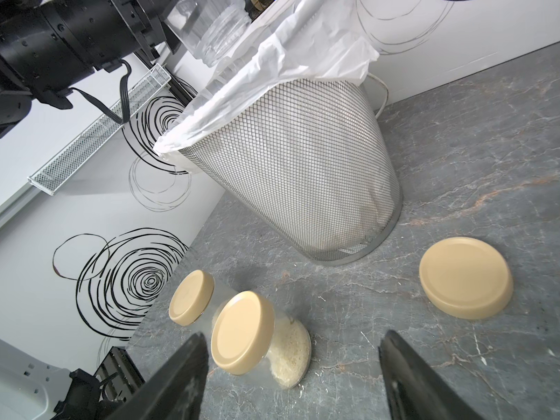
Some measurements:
When the jar at (260,342) is pulled away from the tan lid at (466,276), which side of the jar at (260,342) goes first, right or left?
[1] left [2] right
=> 1
Which way do you tap the jar at (260,342), right or left in this view, to open the gap between it and the tan lid at (466,276)?
[1] right [2] left
=> 2
